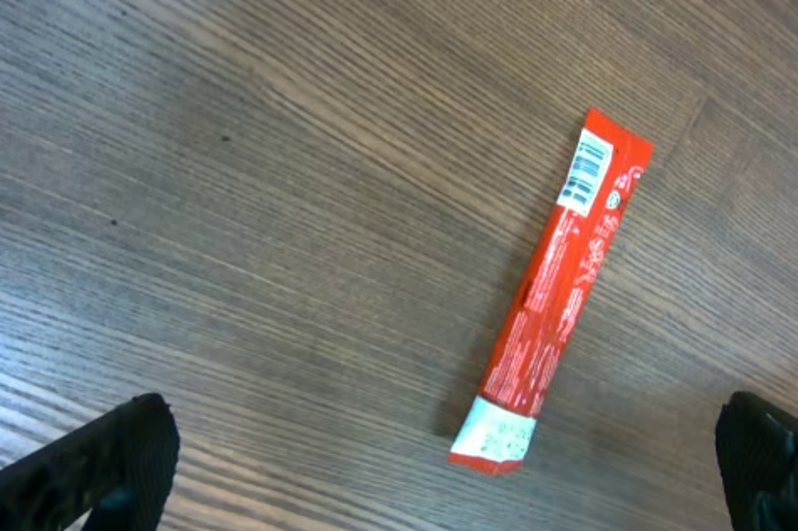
distance gripper fingertips→the red stick packet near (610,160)? Report lengths in cm.
Answer:
Straight-line range from the fingertips to the red stick packet: 16.2 centimetres.
